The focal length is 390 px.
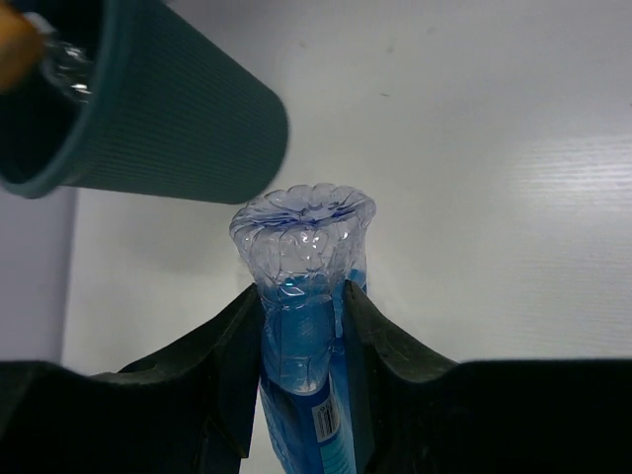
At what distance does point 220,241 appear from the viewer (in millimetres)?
540

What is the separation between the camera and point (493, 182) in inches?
13.95

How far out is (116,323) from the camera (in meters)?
0.663

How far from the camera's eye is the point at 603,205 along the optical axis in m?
0.307

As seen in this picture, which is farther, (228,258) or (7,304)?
(7,304)

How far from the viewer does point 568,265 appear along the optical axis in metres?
0.316

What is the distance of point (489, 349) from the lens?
0.343m

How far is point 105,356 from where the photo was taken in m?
0.673

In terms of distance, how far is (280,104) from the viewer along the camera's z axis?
46.6 cm

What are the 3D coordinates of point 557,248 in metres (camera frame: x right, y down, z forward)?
(0.199, 0.007, 0.322)

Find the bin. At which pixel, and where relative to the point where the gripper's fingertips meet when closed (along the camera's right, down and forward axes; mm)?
(158, 128), offset (-126, -111, 170)

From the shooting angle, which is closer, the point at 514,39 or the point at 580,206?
the point at 580,206

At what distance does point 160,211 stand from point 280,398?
55.7cm

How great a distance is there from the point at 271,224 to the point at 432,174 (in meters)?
0.279

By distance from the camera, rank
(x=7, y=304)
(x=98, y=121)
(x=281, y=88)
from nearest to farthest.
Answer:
(x=98, y=121) < (x=281, y=88) < (x=7, y=304)

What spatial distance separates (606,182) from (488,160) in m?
0.093

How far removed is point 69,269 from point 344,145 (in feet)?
2.068

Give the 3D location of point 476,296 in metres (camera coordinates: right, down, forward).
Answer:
(0.144, 0.052, 0.353)
